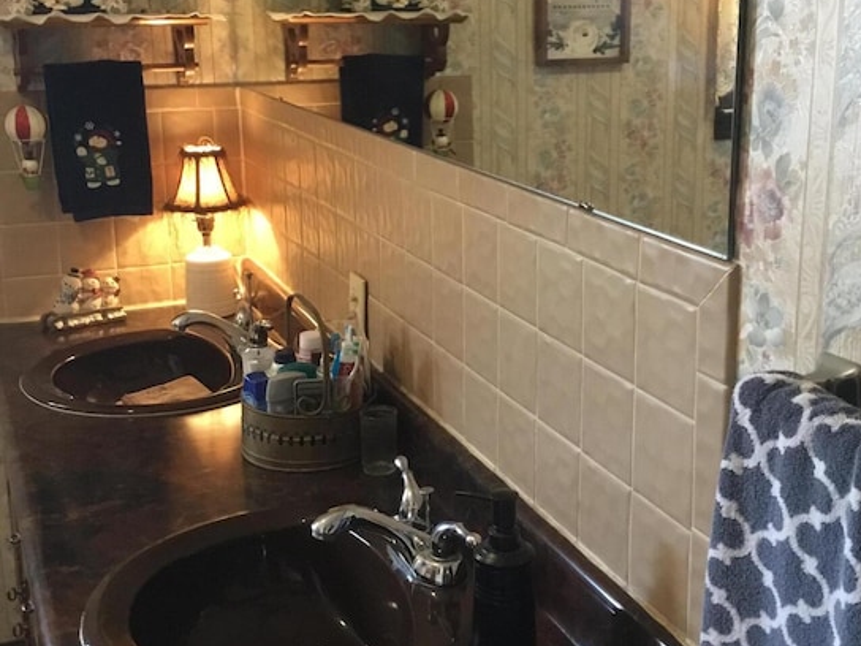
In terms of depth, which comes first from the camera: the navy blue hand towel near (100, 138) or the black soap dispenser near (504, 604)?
The black soap dispenser, I think.
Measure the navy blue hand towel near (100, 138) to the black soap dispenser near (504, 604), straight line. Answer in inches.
The distance is about 54.8 in.
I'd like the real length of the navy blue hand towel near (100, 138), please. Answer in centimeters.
Best guess, 25.0 cm.
